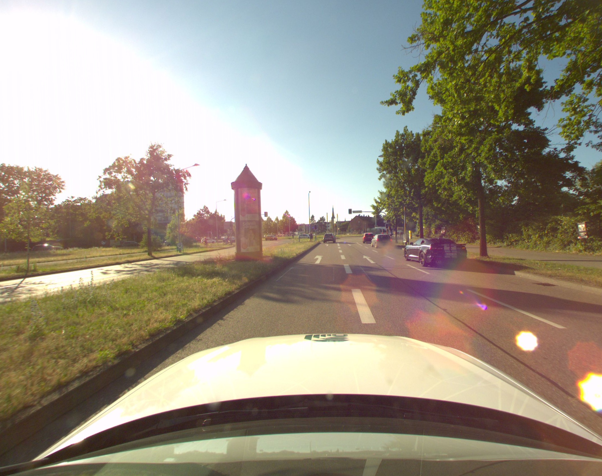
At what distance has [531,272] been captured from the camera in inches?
339

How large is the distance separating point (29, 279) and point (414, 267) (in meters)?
19.6

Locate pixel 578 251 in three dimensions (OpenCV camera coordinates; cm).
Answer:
(1488, 73, 1296)

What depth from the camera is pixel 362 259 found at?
16.0 m

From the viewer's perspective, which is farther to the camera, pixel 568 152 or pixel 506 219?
pixel 506 219

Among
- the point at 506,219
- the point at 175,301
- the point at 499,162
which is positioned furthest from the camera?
the point at 506,219

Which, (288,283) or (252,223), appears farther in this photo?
(252,223)

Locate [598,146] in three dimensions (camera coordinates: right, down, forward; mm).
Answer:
(13322, -4041, 10703)

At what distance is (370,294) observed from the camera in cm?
670

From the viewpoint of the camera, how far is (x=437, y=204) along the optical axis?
20447mm

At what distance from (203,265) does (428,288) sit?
936 cm

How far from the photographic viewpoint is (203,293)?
21.3 feet

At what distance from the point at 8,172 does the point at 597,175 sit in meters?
94.3

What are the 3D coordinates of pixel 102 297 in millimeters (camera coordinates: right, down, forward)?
(-4239, 1255, 6109)

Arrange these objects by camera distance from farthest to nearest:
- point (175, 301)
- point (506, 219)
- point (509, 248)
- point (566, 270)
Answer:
point (506, 219) → point (509, 248) → point (566, 270) → point (175, 301)

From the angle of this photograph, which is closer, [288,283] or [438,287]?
[438,287]

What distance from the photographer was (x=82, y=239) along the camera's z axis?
7281cm

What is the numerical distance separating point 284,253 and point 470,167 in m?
11.7

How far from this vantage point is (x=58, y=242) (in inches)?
2589

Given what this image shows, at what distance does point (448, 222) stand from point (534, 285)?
24.7 meters

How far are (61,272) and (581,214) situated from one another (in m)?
29.6

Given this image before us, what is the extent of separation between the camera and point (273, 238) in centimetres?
7351

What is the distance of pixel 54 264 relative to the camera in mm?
21314
